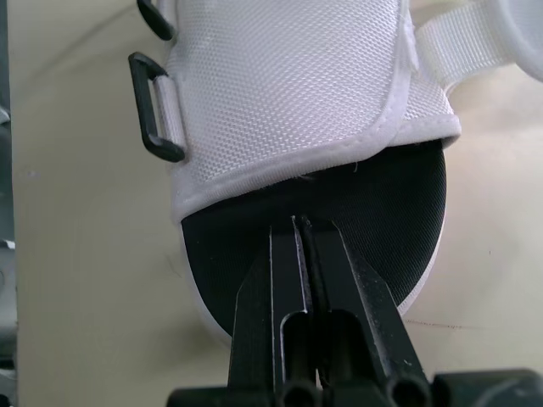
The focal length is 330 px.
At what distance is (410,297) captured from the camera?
92 mm

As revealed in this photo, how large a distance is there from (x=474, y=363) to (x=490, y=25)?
0.103m

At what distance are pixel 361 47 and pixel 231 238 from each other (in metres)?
0.069

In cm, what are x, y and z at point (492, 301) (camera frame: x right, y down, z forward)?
(7.3, 3.2, 10.7)

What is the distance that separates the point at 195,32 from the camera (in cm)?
11.1

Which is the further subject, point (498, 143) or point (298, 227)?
point (498, 143)

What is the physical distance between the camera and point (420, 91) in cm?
9.6

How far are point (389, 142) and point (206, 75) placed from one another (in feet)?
0.192

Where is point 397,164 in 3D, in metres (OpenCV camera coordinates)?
(0.040, -0.013, 0.105)

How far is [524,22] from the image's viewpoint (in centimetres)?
9.5

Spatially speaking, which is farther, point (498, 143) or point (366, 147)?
point (498, 143)

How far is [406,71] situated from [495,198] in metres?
0.061

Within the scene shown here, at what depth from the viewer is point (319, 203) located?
103 millimetres

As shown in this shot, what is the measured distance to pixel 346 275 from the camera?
66 millimetres

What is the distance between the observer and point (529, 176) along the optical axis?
0.398 feet

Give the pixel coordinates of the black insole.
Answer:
[356,203]

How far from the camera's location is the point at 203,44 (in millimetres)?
107
